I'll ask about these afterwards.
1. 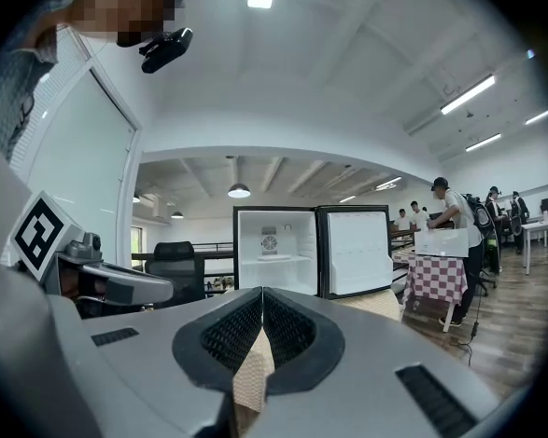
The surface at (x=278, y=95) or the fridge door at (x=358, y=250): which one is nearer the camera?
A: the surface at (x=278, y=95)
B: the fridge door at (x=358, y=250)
B: the fridge door at (x=358, y=250)
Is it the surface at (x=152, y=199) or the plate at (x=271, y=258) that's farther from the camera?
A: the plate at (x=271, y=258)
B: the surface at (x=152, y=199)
B: the surface at (x=152, y=199)
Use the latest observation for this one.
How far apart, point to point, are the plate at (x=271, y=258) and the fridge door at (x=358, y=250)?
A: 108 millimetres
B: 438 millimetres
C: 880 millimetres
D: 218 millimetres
B: 438 millimetres
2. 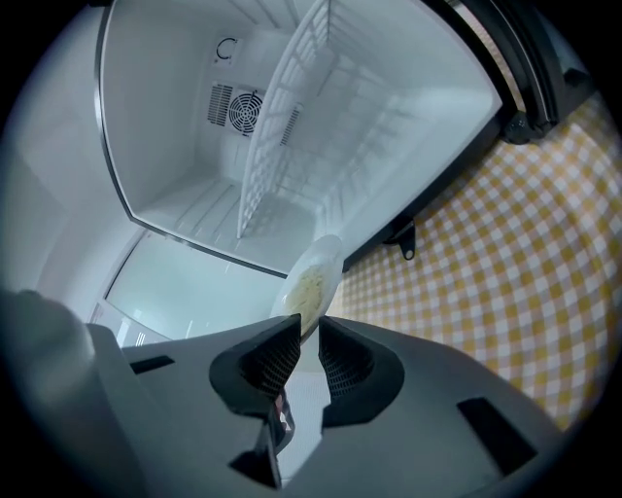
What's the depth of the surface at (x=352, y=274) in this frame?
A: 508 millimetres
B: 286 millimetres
B: 286 millimetres
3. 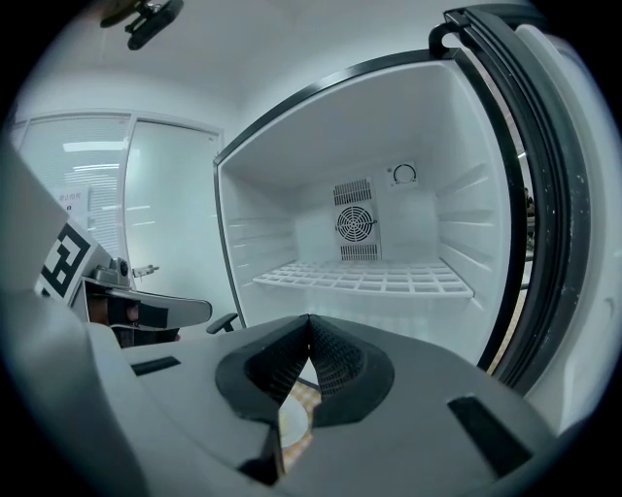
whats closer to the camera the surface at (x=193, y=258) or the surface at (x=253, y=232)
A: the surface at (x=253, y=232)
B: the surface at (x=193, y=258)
A: the surface at (x=253, y=232)
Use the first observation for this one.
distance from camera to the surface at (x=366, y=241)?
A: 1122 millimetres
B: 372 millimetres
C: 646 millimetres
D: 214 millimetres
C: 646 millimetres
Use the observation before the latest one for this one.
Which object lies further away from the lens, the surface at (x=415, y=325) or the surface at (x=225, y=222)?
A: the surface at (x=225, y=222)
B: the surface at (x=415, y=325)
A: the surface at (x=225, y=222)
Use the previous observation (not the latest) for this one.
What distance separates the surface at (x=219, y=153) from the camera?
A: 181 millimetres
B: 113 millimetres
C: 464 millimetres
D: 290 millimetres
D: 290 millimetres
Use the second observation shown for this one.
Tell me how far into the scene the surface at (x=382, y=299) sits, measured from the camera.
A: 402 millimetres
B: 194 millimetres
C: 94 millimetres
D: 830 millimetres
B: 194 millimetres
